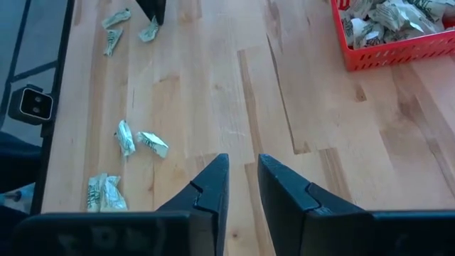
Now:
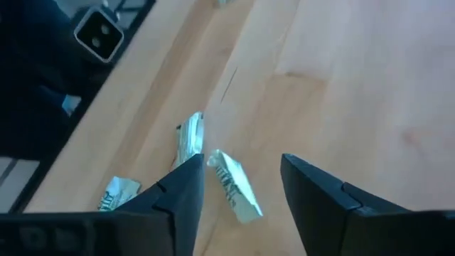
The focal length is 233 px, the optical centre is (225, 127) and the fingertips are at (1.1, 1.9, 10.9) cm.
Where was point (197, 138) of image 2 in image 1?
[127, 133]
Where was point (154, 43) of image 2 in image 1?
[77, 94]
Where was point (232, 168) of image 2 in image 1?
[149, 136]
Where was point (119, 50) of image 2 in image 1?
[53, 108]
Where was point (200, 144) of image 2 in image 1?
[130, 134]
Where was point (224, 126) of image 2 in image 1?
[138, 120]
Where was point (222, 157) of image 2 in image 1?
[143, 134]
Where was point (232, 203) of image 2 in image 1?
[154, 150]
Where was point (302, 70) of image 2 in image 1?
[166, 75]
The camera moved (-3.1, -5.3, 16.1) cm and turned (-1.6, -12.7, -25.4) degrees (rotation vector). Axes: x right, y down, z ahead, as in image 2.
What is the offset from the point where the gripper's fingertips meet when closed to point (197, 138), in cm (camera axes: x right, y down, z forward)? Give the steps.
Match in image 1: (127, 133)
Lens distortion: small
Corrected for the turn = (127, 133) rotated by (1.6, 12.7, 25.4) degrees = (190, 97)
Parallax in y = 97 − 138 = -41 px
Pixels from centre = 97 − 127 = -30 px
Depth = (focal length × move down − pixels from centre × move ahead) ÷ parallax = (233 × (-5.3) − (-30) × 16.1) ÷ (-41) = (-1234.9 − (-483)) ÷ (-41) = -751.9 ÷ (-41) = 18.3 cm
Right of the camera = (x − centre x) × depth ÷ focal length = (197 − 225) × 18.3 ÷ 233 = -2.2 cm
Down from the camera = (y − centre y) × depth ÷ focal length = (138 − 127) × 18.3 ÷ 233 = 0.9 cm
From the fingertips = (right, down, depth) − fingertips = (-2.2, 0.9, 18.3) − (1.1, 1.9, 10.9) = (-3.3, -1.0, 7.4) cm
Between the fingers? no
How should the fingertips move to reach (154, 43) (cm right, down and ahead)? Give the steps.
Match in image 1: (77, 94)
Lens distortion: small, but there's too little parallax to triangulate reliably
Depth by eye ≈ 26.2 cm
Right of the camera = (x − centre x) × depth ÷ focal length = (154 − 225) × 26.2 ÷ 233 = -8.0 cm
Down from the camera = (y − centre y) × depth ÷ focal length = (43 − 127) × 26.2 ÷ 233 = -9.4 cm
From the fingertips = (right, down, depth) − fingertips = (-8.0, -9.4, 26.2) − (1.1, 1.9, 10.9) = (-9.1, -11.3, 15.3) cm
Between the fingers? no
